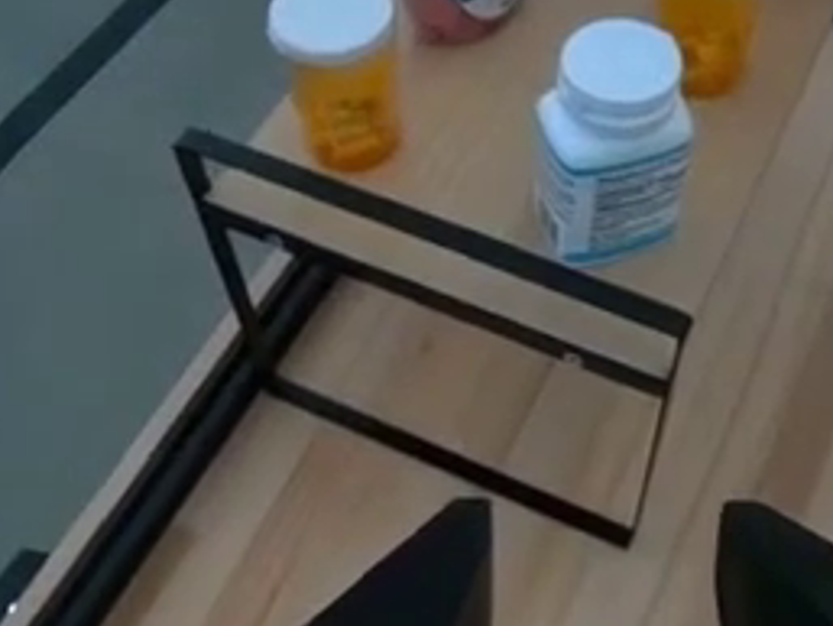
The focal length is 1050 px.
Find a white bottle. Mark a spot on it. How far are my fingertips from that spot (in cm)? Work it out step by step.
Where the fingertips would meet: at (623, 560), depth ~ 11.0 cm
White bottle: at (617, 121), depth ~ 33.7 cm
Ahead = object depth - fingertip depth = 33.7 - 11.0 = 22.7 cm
Right of the fingertips ~ 1.9 cm
Down from the fingertips ~ -10.1 cm
Total distance = sqrt(ahead**2 + right**2 + down**2) = sqrt(22.7**2 + 1.9**2 + (-10.1)**2) = 24.9 cm
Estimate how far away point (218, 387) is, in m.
0.53
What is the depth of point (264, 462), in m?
0.52
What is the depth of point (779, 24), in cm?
46.8
